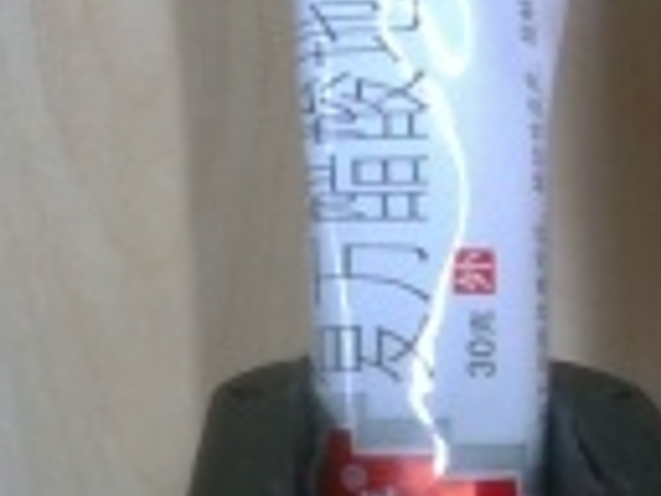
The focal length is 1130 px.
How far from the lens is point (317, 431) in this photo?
0.082 metres

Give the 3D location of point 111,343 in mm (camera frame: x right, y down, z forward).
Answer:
(-30, 13, 151)

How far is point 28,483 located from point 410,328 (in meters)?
0.091

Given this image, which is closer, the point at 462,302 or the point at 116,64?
the point at 462,302

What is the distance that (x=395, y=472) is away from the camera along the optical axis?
7.7cm

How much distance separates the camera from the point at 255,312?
0.495 ft

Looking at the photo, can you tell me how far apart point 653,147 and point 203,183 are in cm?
6.0

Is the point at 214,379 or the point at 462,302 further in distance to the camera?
the point at 214,379

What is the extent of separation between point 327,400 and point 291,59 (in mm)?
79

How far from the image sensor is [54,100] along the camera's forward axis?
151 millimetres

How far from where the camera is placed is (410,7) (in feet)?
0.266

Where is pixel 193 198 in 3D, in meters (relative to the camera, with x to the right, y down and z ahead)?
(-0.018, -0.006, 0.151)

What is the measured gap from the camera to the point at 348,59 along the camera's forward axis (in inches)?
3.20

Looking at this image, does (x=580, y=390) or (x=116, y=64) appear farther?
(x=116, y=64)

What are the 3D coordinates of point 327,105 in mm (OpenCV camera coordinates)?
(0, -10, 81)

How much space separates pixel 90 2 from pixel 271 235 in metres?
0.038

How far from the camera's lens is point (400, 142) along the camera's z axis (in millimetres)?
80

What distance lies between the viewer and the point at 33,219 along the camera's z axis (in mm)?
151

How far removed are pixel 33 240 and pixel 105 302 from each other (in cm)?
1.3

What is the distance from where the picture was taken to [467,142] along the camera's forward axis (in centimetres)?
8.0
